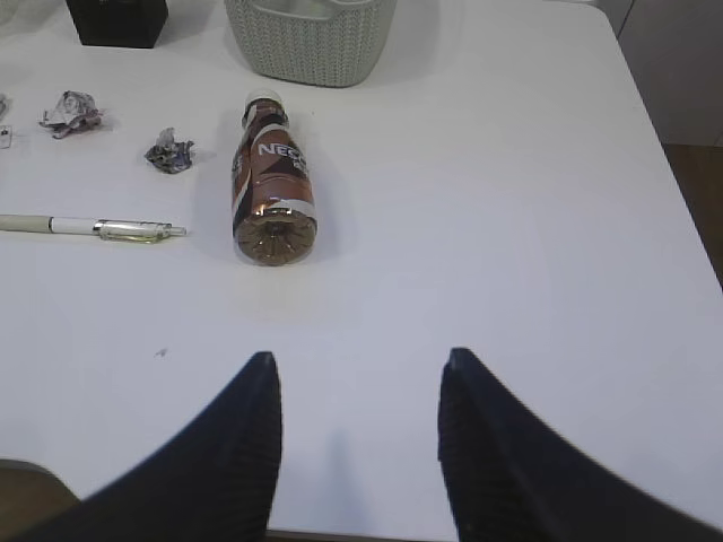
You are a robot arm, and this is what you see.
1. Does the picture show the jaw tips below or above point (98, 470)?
above
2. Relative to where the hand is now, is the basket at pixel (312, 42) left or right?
left
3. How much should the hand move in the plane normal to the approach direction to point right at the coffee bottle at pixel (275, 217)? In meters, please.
0.050 m left, 0.058 m down
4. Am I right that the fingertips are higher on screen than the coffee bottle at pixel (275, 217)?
no
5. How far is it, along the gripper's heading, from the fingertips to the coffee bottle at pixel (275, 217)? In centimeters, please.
around 24.2 cm
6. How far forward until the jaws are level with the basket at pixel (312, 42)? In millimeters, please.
around 425 mm
